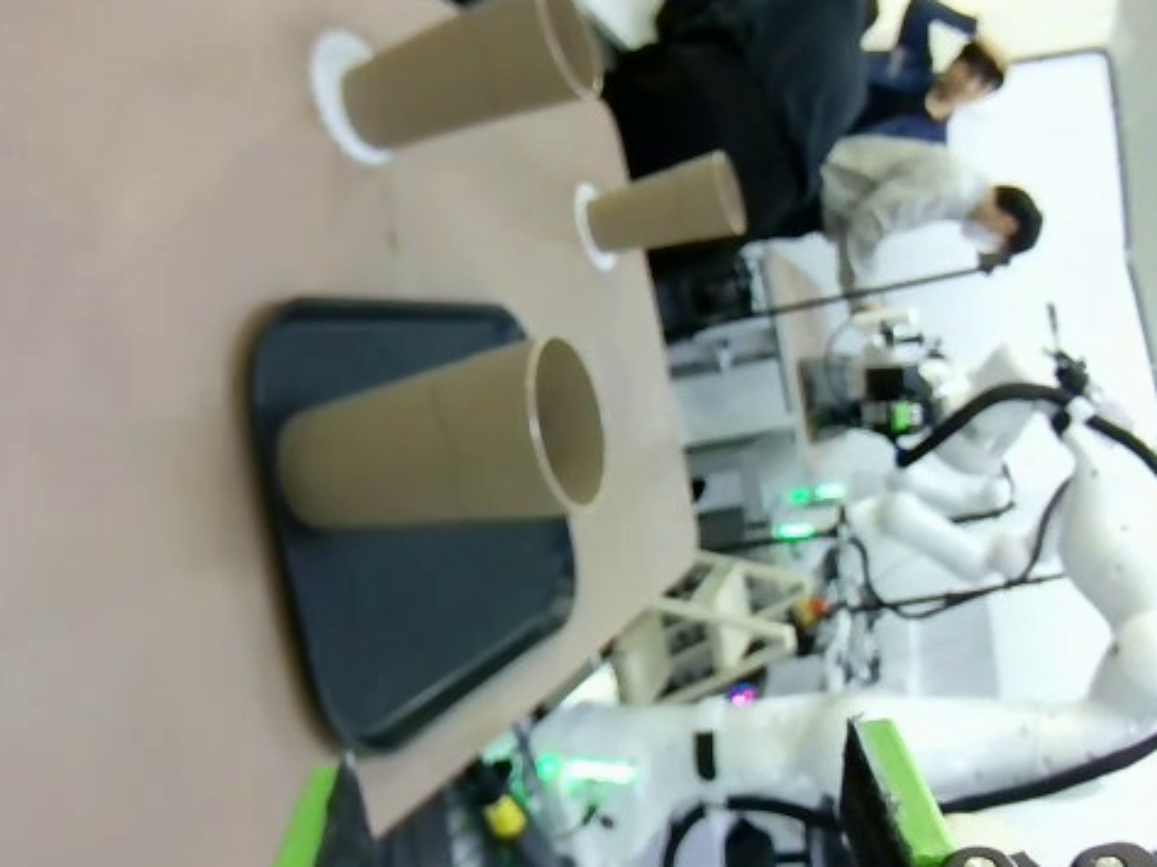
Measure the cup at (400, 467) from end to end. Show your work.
True size ≈ 16.8 cm
Edges: (287, 499), (598, 412)
Size in pixels = √((598 - 287)² + (499 - 412)²) = 323 px
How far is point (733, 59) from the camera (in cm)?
125.7
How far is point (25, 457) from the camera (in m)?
0.320
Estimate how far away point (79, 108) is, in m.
0.360
